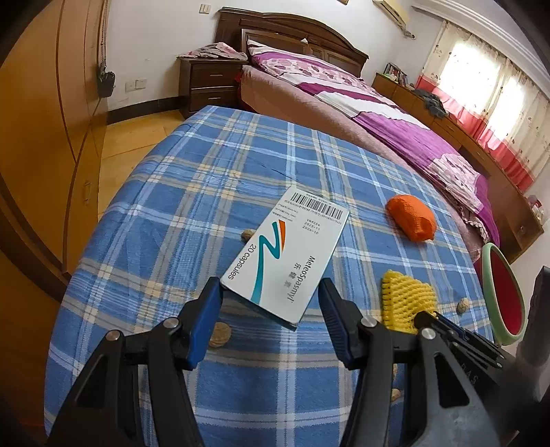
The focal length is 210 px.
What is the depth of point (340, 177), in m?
0.295
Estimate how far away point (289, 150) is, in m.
0.310
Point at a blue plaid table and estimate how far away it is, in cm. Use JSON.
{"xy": [206, 192], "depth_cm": 21.0}
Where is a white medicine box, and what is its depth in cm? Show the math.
Location: (289, 251)
Opposite edges: (256, 230), (324, 272)
Apparent size = sqrt((324 - 256)**2 + (272 - 230)**2) = 80 px
Actual size ~ 4.7 cm
Depth = focal length * actual size / apparent size = 210 * 4.7 / 80 = 12.3 cm
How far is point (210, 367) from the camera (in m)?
0.115
